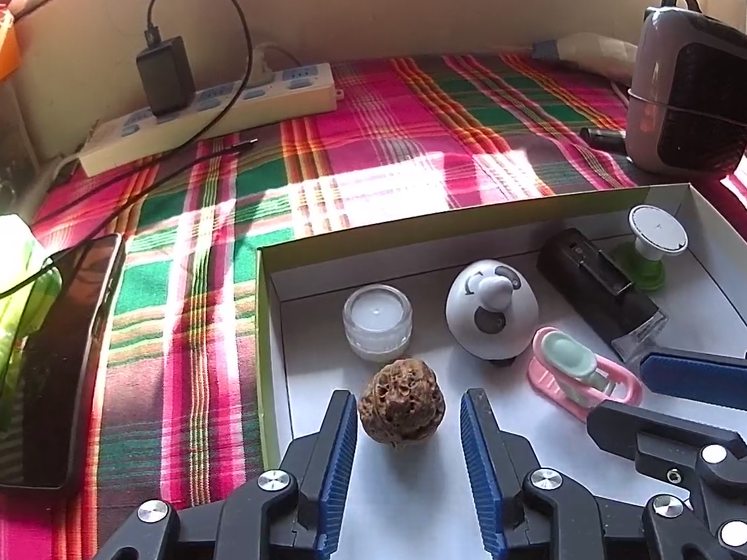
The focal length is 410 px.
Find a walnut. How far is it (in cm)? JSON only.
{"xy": [402, 404], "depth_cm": 12.5}
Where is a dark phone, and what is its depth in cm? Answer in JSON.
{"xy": [66, 372], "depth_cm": 15.1}
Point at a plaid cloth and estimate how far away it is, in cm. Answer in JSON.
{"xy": [420, 135], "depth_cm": 29.2}
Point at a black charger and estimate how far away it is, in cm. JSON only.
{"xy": [166, 72], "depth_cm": 27.0}
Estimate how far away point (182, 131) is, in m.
0.297
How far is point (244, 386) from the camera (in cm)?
16.0
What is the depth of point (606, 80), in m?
0.404
